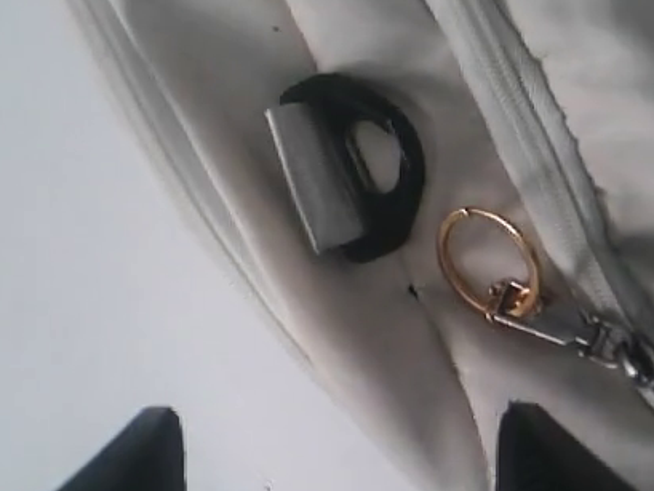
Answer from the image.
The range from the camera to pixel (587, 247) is one hundred sixty millimetres.
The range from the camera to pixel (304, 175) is one hundred eighty-eight millimetres.
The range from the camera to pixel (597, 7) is one hundred sixty-two millimetres.
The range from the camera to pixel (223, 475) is three hundred sixty-three millimetres.
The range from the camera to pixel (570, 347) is one hundred eighty-one millimetres.
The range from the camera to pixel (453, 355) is one hundred ninety-three millimetres.
